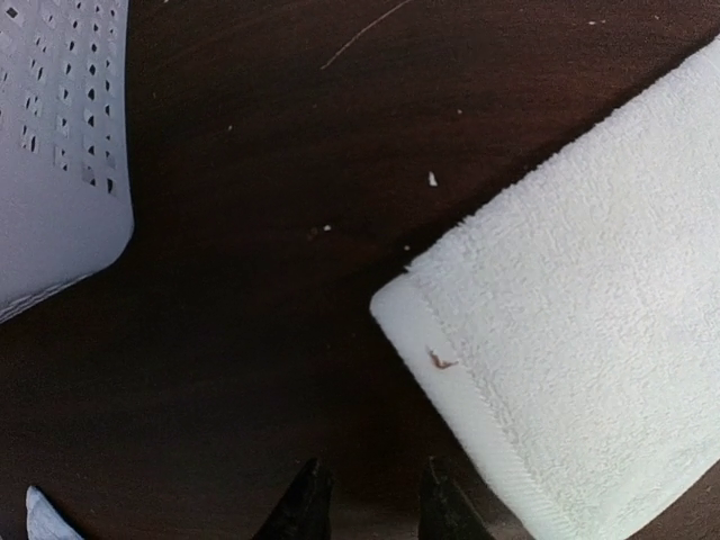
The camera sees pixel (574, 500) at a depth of 9 cm.
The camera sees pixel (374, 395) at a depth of 11 cm.
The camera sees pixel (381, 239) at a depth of 11 cm.
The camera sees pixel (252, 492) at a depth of 12 cm.
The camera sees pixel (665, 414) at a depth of 9 cm.
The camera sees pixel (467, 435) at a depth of 9 cm.
